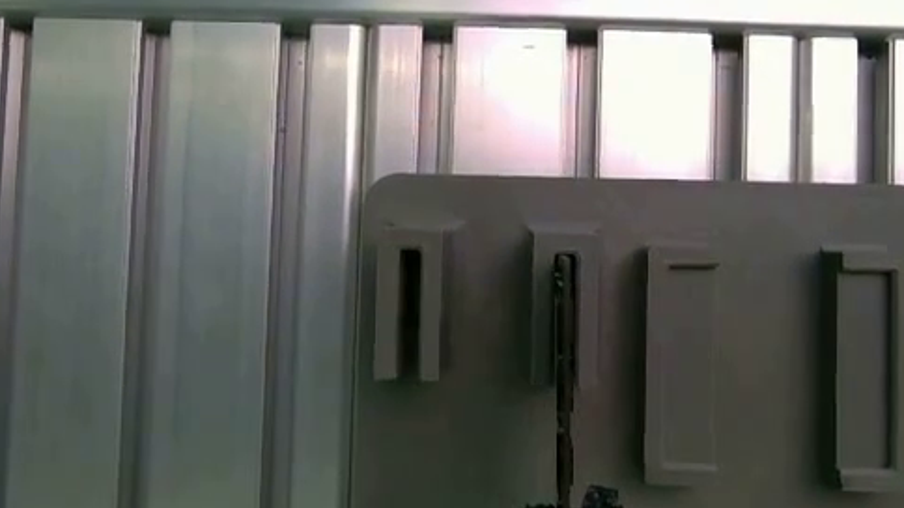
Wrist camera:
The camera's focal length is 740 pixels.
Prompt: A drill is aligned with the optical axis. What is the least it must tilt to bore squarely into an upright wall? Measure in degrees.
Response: 85 deg

